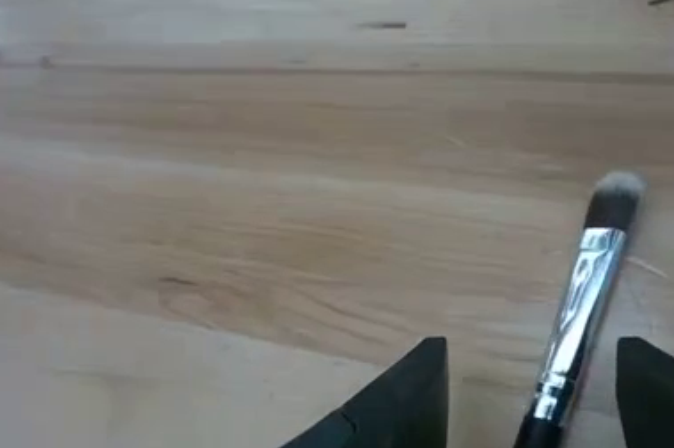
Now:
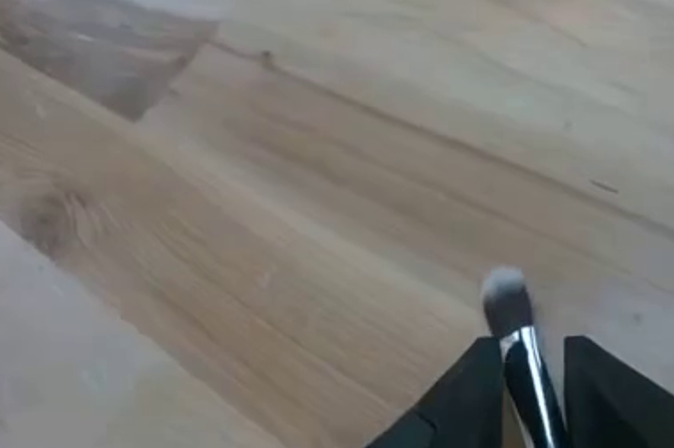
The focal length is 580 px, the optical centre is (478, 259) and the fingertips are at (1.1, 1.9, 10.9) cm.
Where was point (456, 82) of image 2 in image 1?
[182, 30]
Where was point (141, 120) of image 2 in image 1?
out of view
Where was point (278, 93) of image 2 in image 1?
[63, 81]
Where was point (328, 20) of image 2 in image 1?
[83, 21]
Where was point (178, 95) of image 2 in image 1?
out of view
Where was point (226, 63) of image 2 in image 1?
[13, 74]
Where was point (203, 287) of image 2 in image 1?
[27, 225]
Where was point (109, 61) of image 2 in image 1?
out of view
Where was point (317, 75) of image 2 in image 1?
[87, 59]
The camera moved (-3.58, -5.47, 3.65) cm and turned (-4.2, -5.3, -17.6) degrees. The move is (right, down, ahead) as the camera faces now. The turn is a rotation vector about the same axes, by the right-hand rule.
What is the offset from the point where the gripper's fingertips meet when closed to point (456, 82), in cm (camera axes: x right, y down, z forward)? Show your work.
In image 1: (182, 30)
Lens distortion: small
Without the rotation = (182, 30) rotated by (4.2, 5.3, 17.6) degrees = (325, -83)
Parallax in y = -83 − 82 = -165 px
Pixels from centre = -83 − 259 = -342 px
Depth = (focal length × move down − pixels from centre × move ahead) ÷ parallax = (580 × (-5.47) − (-342) × 3.65) ÷ (-165) = (-3172.6 − (-1248.3)) ÷ (-165) = -1924.3 ÷ (-165) = 11.7 cm
Right of the camera = (x − centre x) × depth ÷ focal length = (456 − 478) × 11.7 ÷ 580 = -0.4 cm
Down from the camera = (y − centre y) × depth ÷ focal length = (82 − 259) × 11.7 ÷ 580 = -3.6 cm
Offset = (right, down, depth) − fingertips = (-0.4, -3.6, 11.7) − (1.1, 1.9, 10.9) = (-1.5, -5.5, 0.8) cm
Between the fingers? no
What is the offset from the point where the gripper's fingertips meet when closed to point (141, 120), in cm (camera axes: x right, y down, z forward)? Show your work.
In image 1: out of view, so can't triangulate
Depth ≈ 13.0 cm
Right of the camera = (x − centre x) × depth ÷ focal length = (141 − 478) × 13.0 ÷ 580 = -7.6 cm
Down from the camera = (y − centre y) × depth ÷ focal length = (120 − 259) × 13.0 ÷ 580 = -3.1 cm
Offset = (right, down, depth) − fingertips = (-7.6, -3.1, 13.0) − (1.1, 1.9, 10.9) = (-8.7, -5.0, 2.1) cm
Between the fingers? no
